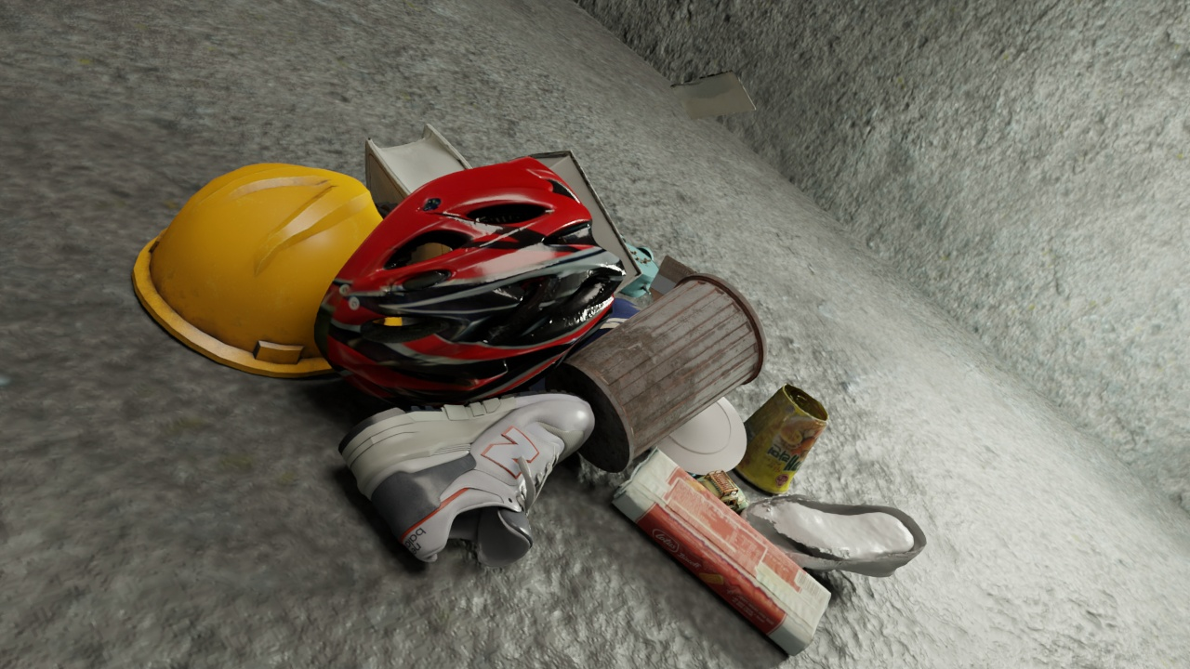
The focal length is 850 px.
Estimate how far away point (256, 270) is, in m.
0.684
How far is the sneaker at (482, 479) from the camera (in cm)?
68.6
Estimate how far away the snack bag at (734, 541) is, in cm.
82.0
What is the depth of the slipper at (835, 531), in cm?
92.8
